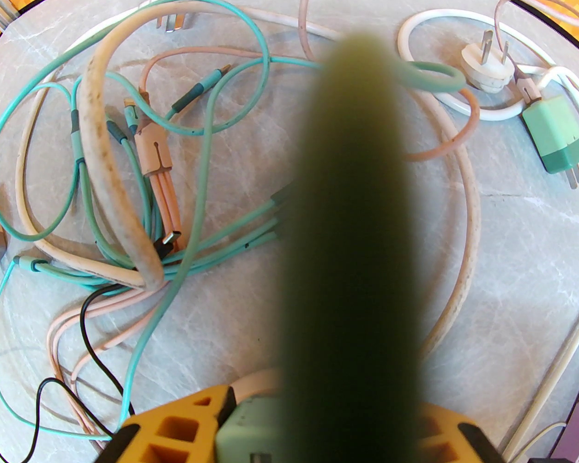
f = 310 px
**Give an estimate of the distance between the surface at <87, 361> and the white plug at <487, 65>. (Unit: millimeters) A rough figure will do. Say it as you would aloud.**
two hundred eighty-two millimetres

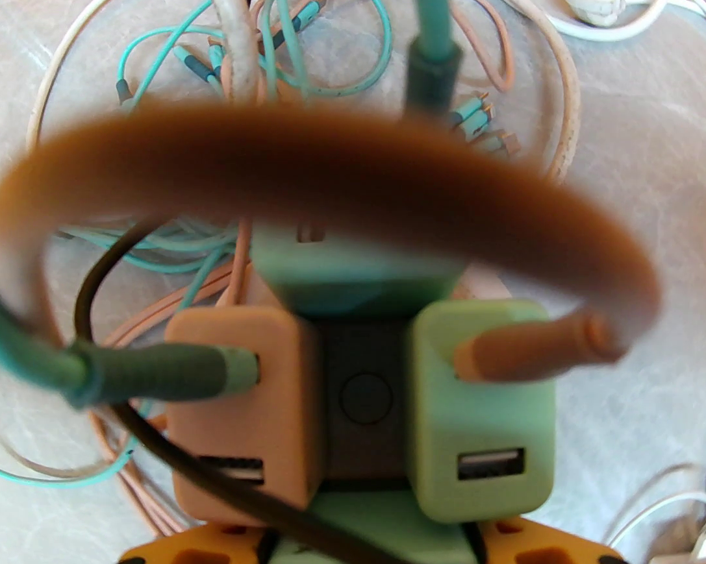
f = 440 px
**Give an estimate of the distance between the surface at <658, 128> and the pink plug at <236, 410>. (Unit: millimeters) A rough figure will do. Say it as you would aloud.**
two hundred nine millimetres

